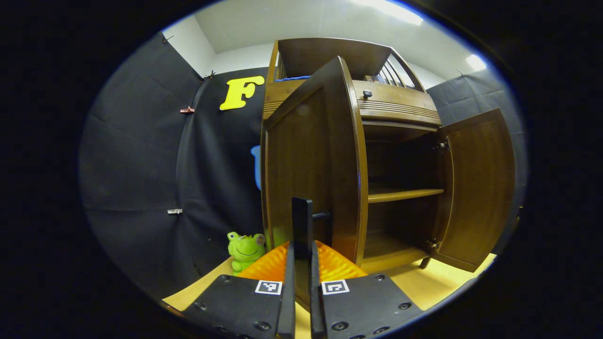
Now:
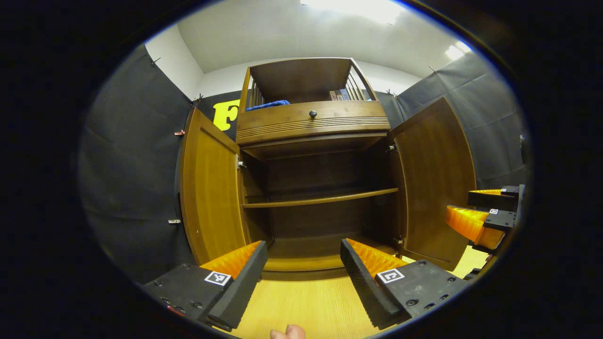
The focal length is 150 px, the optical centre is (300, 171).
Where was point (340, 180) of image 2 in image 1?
[369, 173]
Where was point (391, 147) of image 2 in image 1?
[441, 144]
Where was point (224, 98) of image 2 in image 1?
[239, 75]
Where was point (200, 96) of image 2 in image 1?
[213, 72]
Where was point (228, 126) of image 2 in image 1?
[243, 103]
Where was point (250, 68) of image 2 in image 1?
[279, 42]
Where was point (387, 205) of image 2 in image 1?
[424, 207]
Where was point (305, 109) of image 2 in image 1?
[356, 87]
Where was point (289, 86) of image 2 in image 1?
[319, 65]
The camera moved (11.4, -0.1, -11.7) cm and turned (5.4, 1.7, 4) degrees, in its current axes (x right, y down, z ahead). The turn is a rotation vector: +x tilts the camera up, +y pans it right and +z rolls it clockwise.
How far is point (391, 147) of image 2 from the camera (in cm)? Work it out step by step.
Same point in image 1: (441, 144)
Lens distortion: too large to triangulate
Depth by eye ≈ 44.5 cm
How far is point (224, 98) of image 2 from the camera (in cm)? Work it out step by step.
Same point in image 1: (239, 75)
Lens distortion: too large to triangulate
Depth by eye ≈ 102.8 cm
